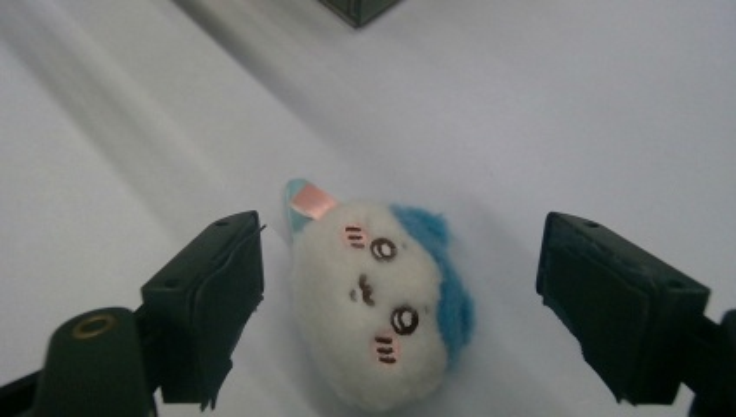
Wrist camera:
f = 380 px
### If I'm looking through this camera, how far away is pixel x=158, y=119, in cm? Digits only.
16.2

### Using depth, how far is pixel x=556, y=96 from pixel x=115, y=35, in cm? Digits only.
21.4

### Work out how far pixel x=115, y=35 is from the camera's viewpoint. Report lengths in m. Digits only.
0.178

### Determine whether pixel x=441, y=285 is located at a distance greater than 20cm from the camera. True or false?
False

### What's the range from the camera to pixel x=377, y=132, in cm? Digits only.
16.7

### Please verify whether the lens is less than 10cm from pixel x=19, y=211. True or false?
False

